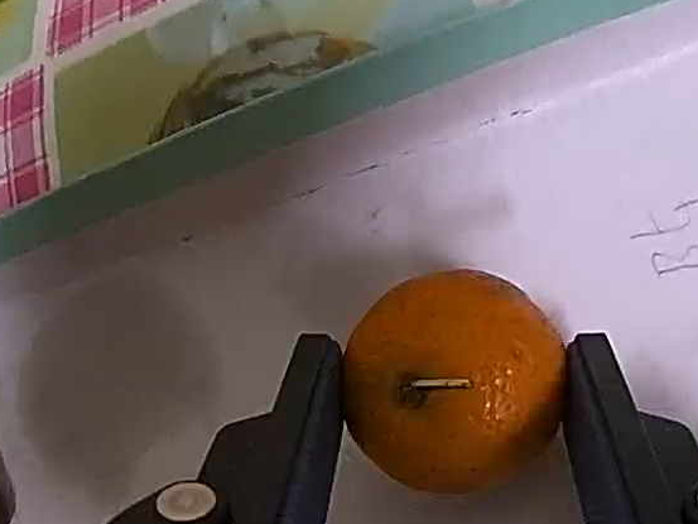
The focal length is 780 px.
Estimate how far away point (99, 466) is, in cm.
15.1
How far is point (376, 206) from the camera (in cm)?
15.5
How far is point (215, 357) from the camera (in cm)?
15.3
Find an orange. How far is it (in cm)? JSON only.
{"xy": [451, 370], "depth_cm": 10.8}
